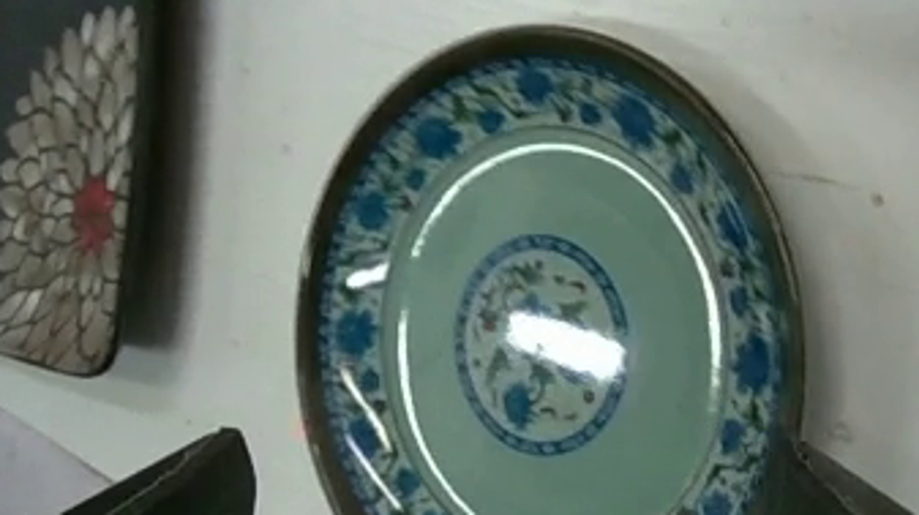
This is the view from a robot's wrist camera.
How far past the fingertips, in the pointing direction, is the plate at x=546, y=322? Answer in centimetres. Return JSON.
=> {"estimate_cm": 8.6}
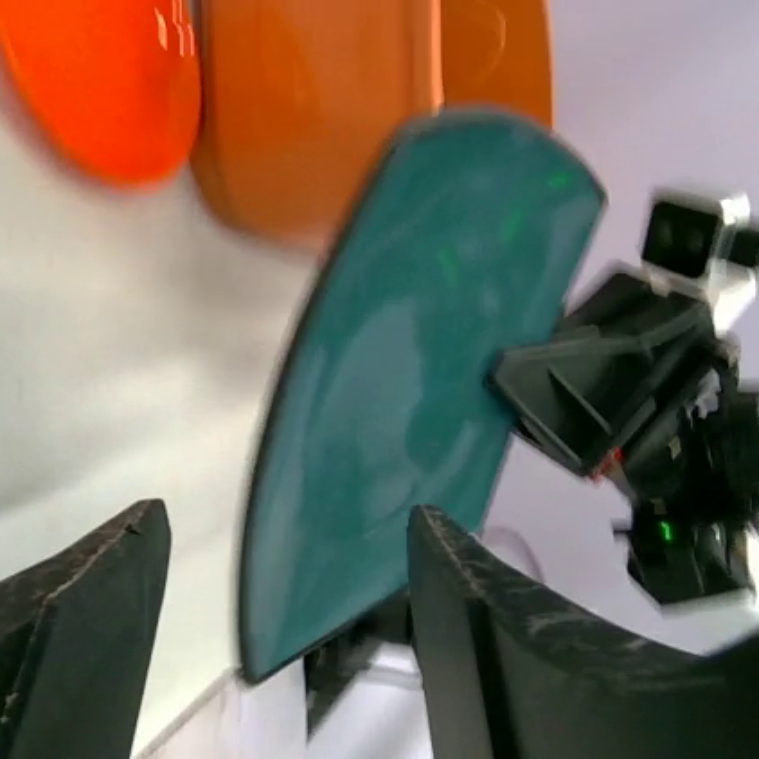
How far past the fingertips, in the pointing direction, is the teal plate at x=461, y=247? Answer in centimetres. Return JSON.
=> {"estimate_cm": 12.0}
